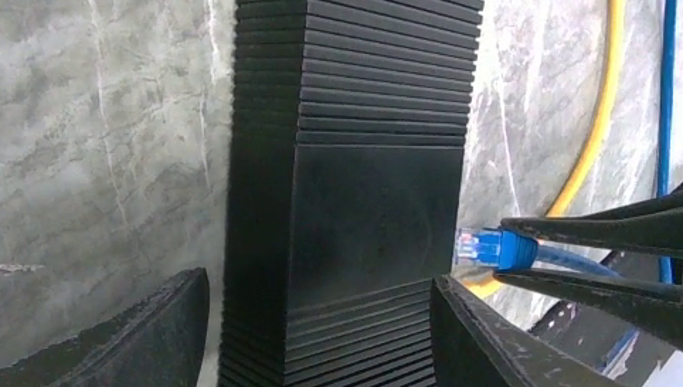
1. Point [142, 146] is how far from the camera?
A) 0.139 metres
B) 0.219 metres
A)
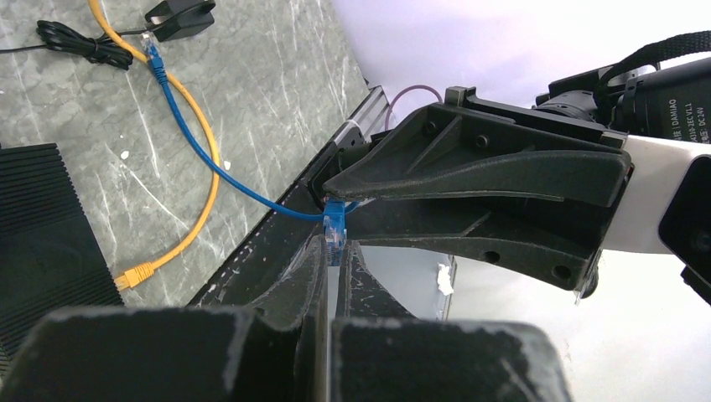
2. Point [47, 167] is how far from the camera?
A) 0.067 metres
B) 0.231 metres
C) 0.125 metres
B)
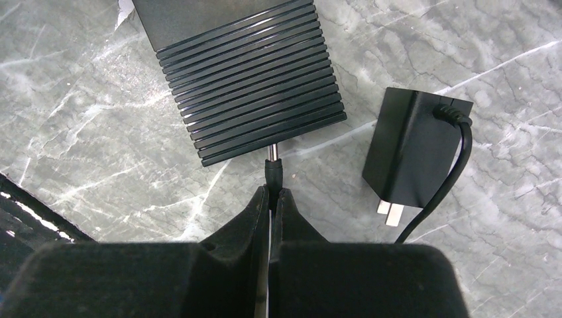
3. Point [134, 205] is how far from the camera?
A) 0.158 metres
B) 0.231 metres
A)
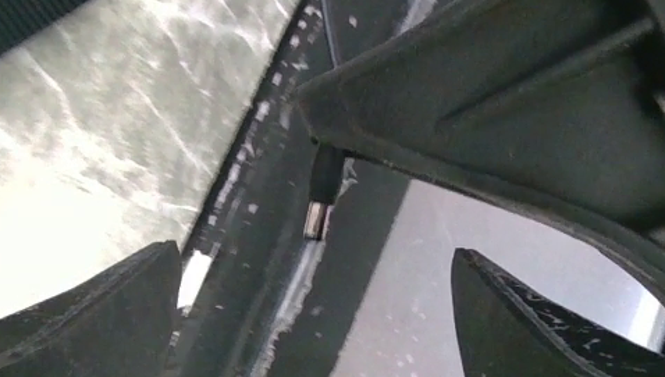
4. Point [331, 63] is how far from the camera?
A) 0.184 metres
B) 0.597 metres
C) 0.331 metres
C)
